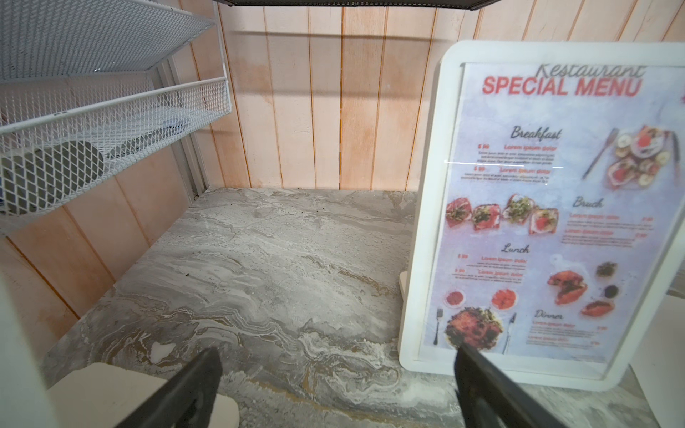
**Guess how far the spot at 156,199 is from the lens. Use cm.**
About 39.5 cm.

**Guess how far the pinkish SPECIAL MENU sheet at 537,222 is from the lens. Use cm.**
About 15.2 cm.

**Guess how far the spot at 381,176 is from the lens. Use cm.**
About 46.3 cm.

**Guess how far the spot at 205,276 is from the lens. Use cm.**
About 27.8 cm.

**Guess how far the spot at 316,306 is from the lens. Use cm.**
About 24.6 cm.

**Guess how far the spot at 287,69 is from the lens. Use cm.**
About 37.7 cm.

